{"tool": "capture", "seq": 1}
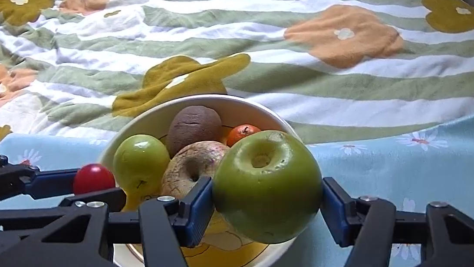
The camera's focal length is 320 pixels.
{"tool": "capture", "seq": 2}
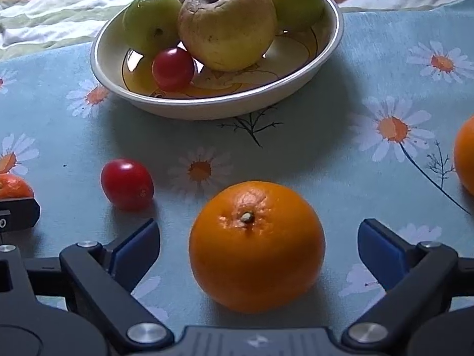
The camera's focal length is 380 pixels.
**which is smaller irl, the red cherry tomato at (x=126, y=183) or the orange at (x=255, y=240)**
the red cherry tomato

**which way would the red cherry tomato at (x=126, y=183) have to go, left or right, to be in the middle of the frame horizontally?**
right

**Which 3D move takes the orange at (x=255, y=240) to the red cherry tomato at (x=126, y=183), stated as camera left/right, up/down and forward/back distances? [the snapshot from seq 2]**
left by 2.8 in, then up by 0.6 in, then forward by 2.2 in

